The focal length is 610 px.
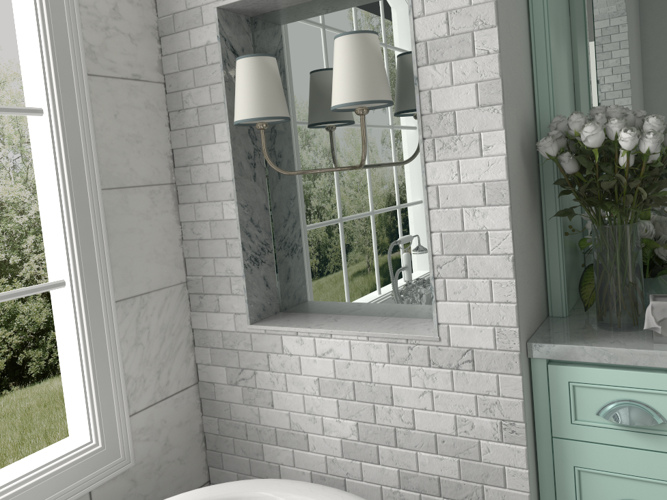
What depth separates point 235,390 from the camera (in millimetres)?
2215

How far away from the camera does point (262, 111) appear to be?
1.84 meters

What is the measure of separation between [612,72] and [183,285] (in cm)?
173

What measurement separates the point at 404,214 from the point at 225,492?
1.01 metres

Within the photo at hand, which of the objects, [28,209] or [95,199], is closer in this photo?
[95,199]

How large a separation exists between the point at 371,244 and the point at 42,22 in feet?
3.98

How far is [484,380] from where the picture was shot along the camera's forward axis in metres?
1.72

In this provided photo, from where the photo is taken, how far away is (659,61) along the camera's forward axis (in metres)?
2.06

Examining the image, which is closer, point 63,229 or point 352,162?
point 63,229

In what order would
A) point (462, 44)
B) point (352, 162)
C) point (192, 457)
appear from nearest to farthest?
point (462, 44) < point (352, 162) < point (192, 457)

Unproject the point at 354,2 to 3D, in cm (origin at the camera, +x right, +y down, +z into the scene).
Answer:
(7, -81, 194)

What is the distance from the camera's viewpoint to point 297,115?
6.94 ft

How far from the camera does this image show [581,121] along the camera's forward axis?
64.4 inches

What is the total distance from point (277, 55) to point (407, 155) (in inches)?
24.2

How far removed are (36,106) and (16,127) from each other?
596 cm

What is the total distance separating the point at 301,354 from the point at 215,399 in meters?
0.46

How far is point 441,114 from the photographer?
1661mm

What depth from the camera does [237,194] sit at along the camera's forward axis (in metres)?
2.08

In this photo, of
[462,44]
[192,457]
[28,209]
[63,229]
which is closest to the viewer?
[462,44]

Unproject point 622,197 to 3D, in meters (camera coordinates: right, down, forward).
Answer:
(0.79, -0.15, 1.65)

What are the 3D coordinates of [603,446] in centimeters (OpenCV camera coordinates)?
(73, 53, 166)

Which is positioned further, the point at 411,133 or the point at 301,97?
the point at 301,97

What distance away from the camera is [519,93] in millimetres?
1723
